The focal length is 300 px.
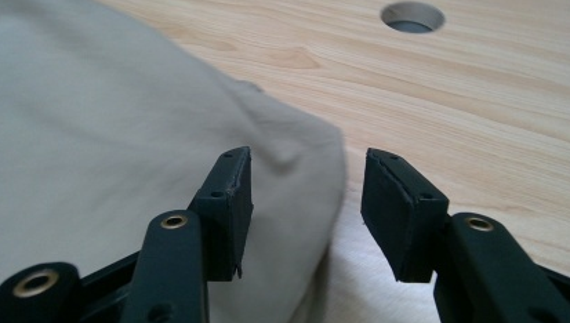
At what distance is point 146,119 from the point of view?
0.612 ft

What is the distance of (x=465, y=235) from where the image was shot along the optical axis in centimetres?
6.5

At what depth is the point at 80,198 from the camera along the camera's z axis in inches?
6.18

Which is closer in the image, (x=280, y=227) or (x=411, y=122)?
(x=280, y=227)

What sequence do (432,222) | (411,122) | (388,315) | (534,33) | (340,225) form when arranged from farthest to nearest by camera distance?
1. (534,33)
2. (411,122)
3. (340,225)
4. (388,315)
5. (432,222)

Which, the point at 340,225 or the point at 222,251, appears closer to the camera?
the point at 222,251

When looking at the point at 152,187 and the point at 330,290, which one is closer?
the point at 330,290

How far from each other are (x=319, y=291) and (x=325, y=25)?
204mm

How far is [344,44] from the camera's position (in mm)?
226

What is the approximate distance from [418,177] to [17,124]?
23.6cm

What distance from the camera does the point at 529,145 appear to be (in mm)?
162

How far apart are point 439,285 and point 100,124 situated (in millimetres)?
197

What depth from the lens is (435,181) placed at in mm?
152

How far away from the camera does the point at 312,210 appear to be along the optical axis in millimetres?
136

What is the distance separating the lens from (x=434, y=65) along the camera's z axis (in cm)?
20.5

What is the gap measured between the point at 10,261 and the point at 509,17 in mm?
353

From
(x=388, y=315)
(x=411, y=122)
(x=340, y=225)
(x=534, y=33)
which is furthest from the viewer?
(x=534, y=33)

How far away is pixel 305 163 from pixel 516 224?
4.01 inches

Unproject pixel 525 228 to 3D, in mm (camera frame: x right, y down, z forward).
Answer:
(109, 30, 135)

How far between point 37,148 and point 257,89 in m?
0.137

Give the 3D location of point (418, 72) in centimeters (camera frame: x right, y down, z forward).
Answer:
(9.0, -6.0, 20.2)

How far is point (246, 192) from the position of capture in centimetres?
9.5

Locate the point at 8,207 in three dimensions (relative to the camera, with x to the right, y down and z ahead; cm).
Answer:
(-14.4, 2.4, 15.4)
